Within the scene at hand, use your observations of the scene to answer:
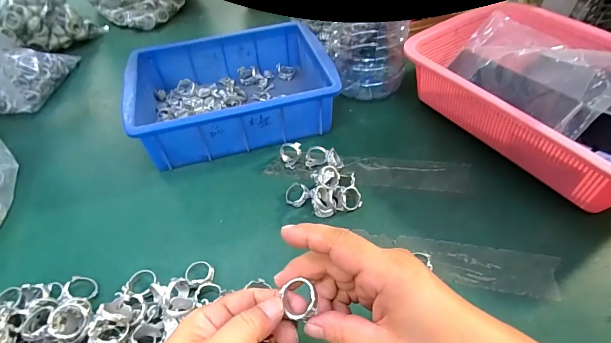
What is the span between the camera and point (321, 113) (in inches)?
16.39

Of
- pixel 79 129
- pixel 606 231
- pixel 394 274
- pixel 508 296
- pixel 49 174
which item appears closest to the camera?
pixel 394 274

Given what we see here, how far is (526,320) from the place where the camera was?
0.938 ft

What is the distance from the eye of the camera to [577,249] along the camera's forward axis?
12.88 inches

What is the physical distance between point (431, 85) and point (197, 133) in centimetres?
28.6

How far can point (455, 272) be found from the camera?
0.32 meters

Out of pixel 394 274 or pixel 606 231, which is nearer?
pixel 394 274

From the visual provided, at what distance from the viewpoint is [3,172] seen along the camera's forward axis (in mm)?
403

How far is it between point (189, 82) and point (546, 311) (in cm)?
49.0

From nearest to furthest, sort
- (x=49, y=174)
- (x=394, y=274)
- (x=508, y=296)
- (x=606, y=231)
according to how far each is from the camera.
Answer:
(x=394, y=274)
(x=508, y=296)
(x=606, y=231)
(x=49, y=174)

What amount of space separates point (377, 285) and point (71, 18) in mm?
701

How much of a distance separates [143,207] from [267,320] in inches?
9.29

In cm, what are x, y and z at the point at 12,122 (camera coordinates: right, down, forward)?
(-40.9, -6.8, 48.5)

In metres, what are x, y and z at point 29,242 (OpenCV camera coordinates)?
(-0.284, 0.073, 0.357)

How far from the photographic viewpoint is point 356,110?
47.3cm

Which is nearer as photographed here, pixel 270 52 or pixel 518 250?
pixel 518 250

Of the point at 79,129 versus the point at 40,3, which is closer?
the point at 79,129

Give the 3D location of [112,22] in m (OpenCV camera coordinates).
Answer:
(-0.365, -0.281, 0.656)

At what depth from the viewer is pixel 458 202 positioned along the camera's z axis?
0.37 metres

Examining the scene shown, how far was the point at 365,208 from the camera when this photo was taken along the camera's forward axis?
1.195 feet

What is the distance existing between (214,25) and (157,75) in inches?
9.10

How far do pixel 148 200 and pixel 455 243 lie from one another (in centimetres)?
32.7

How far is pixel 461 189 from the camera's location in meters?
0.38
